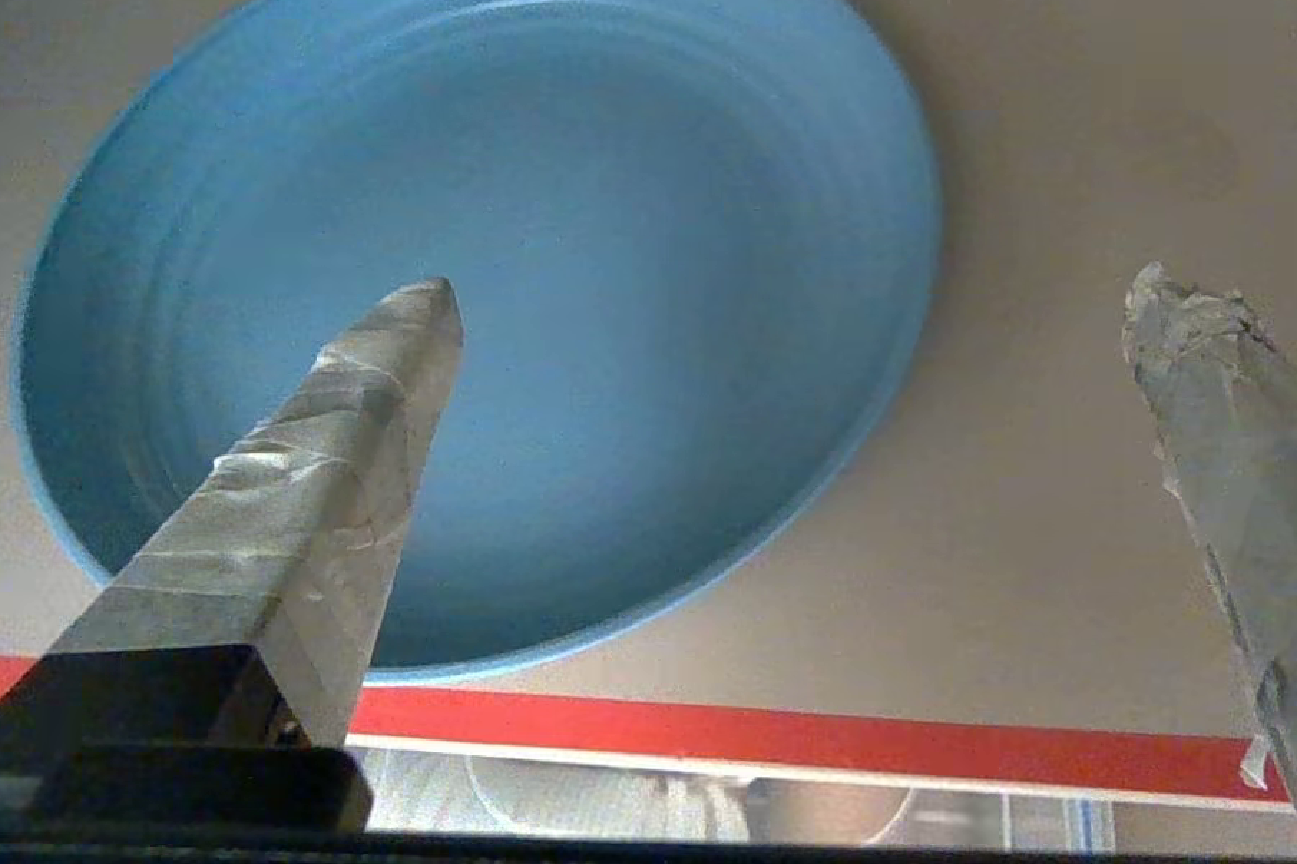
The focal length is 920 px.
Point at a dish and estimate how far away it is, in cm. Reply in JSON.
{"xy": [482, 278], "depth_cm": 22.7}
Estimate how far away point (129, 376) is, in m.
0.211
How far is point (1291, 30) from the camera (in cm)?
23.7
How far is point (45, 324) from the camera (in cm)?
20.3
